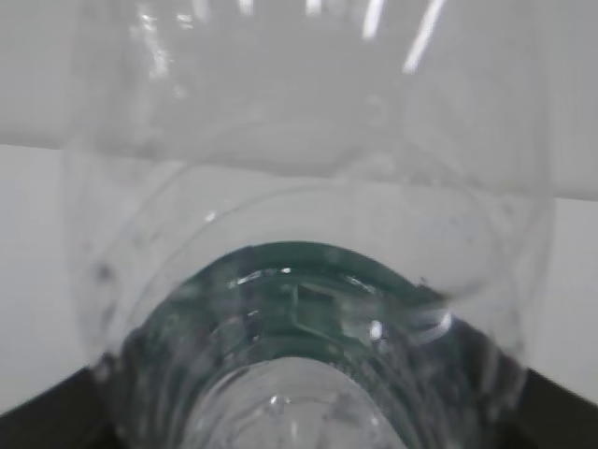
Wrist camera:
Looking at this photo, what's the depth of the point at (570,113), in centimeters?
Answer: I'd say 40.3 centimeters.
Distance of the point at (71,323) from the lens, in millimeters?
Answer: 250 millimeters, roughly.
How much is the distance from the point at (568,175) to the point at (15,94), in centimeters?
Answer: They're about 50.1 centimeters apart.
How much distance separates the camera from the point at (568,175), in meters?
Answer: Maybe 0.437 meters.
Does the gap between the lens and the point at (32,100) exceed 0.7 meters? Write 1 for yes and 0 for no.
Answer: 0
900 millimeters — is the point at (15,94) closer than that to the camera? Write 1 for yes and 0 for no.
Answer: 1
